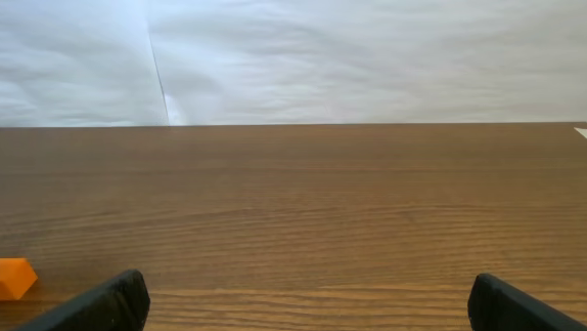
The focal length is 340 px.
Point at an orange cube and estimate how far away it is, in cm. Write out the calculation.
Pixel: (9, 277)
Edges: (9, 258), (9, 300)
Apparent span = 300 − 258 = 42 px
Physical span ≈ 3.7 cm
Distance from the camera = focal length × physical span / apparent span = 340 × 3.7 / 42 = 30.0 cm
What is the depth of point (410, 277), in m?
0.32
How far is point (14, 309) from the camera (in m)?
0.29
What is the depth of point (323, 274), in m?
0.33
